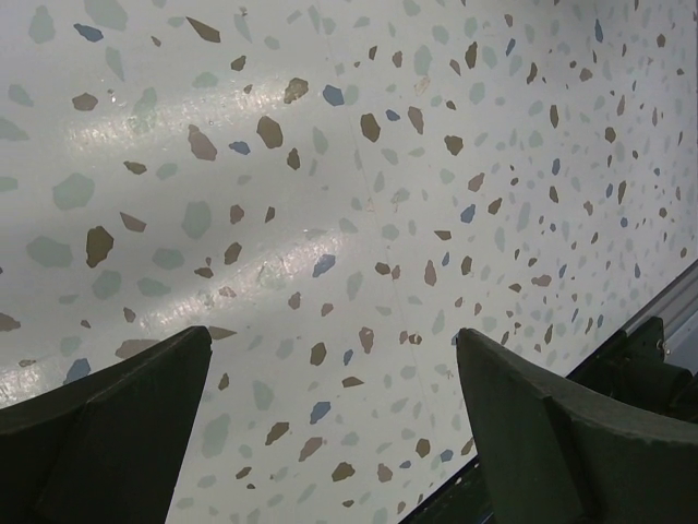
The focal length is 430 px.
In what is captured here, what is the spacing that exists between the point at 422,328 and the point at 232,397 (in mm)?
152

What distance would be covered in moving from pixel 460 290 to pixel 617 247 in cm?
24.8

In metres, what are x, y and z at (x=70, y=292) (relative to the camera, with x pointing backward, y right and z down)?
(-0.207, -0.141, 0.013)

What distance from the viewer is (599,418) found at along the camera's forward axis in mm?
72

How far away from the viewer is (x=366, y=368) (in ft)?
1.022

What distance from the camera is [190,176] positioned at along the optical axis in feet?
0.752

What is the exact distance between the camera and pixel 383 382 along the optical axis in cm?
32.2

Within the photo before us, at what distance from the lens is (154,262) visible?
0.226m

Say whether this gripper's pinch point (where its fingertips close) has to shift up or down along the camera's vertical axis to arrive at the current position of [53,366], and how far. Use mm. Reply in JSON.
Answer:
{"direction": "down", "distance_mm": 25}

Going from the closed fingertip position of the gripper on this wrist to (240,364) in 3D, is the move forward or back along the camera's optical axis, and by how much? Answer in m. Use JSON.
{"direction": "forward", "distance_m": 0.111}

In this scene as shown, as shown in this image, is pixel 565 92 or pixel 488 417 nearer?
pixel 488 417

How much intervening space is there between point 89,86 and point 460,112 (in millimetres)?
244

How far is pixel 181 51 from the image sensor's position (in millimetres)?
218

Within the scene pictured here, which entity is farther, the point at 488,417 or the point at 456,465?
the point at 456,465

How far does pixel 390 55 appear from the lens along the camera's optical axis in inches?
11.22

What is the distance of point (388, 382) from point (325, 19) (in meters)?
0.252

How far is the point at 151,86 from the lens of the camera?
0.699 ft

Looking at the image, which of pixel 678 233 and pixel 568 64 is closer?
pixel 568 64

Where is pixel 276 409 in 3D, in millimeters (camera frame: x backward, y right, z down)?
(-277, -52, 94)

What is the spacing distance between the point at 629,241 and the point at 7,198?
1.850 ft

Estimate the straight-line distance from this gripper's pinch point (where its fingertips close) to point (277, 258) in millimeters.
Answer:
125

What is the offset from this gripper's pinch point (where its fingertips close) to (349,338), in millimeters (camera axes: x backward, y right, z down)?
(-151, 4, 27)

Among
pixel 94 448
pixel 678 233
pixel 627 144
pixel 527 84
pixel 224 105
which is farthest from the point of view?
pixel 678 233

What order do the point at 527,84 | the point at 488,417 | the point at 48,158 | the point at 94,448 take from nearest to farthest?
the point at 94,448 → the point at 488,417 → the point at 48,158 → the point at 527,84

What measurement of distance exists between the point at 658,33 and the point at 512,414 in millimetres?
547

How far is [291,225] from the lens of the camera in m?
0.265

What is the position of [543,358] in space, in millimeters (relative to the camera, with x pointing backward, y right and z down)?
(-430, 191, 94)
